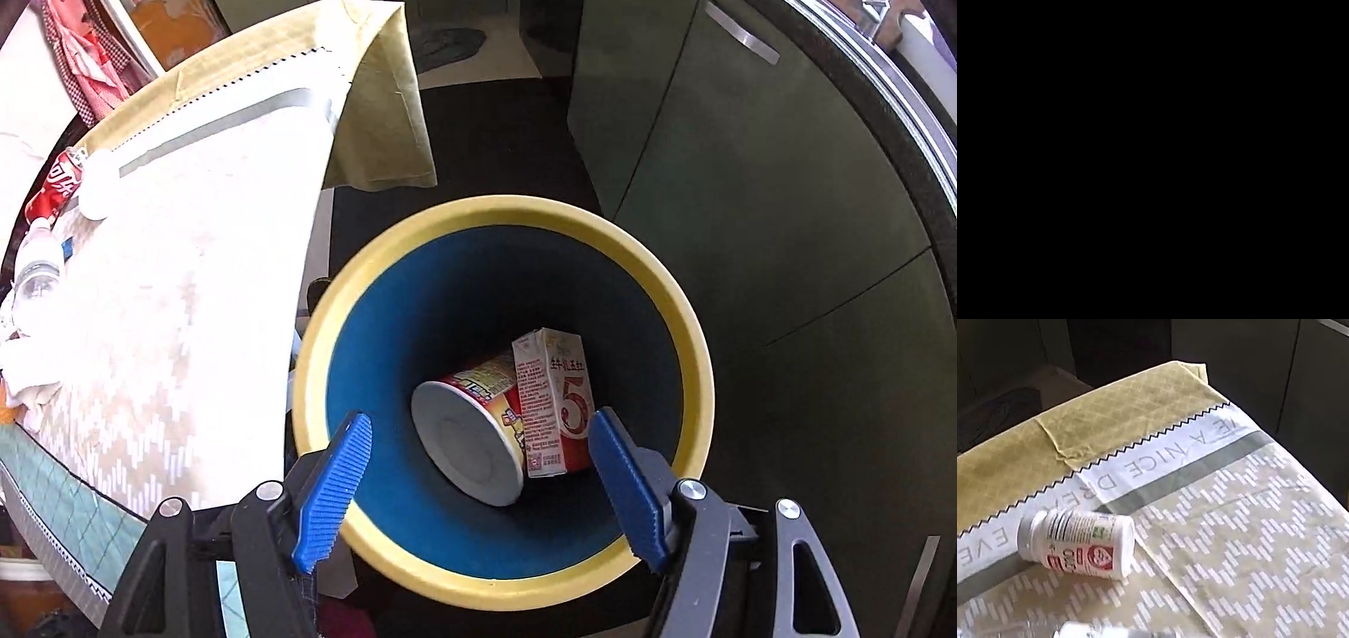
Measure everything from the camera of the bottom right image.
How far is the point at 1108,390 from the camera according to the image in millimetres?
407

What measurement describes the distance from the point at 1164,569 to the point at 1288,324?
26.99 inches

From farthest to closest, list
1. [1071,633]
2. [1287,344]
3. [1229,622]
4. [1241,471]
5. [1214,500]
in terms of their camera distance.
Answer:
1. [1287,344]
2. [1241,471]
3. [1214,500]
4. [1229,622]
5. [1071,633]

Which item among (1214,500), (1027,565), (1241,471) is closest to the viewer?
(1027,565)

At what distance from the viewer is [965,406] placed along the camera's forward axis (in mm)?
1610

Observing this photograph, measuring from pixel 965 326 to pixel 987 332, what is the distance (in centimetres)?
11.1

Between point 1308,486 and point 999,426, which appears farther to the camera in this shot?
point 999,426

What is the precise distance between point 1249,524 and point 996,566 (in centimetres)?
21.4

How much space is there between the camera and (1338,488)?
2.834 ft

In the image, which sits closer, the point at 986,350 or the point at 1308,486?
the point at 1308,486

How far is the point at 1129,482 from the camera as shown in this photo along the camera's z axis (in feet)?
1.13

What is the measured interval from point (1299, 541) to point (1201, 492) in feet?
0.32

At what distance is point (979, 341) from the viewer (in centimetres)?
147.5

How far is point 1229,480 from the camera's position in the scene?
0.35m

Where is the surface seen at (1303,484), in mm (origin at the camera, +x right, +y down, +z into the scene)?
(144, 1, 342)

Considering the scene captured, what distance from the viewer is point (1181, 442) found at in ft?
1.25

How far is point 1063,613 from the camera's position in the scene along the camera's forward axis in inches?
10.05

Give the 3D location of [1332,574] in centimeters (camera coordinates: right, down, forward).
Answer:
(14.7, 7.1, 27.5)

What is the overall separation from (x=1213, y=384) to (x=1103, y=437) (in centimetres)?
73.1

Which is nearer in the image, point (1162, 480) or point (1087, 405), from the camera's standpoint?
point (1162, 480)

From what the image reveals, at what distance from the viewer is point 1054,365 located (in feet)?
5.79

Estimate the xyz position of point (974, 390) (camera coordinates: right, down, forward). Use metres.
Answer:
(-0.810, -0.448, 1.597)

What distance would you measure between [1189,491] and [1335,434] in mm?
613
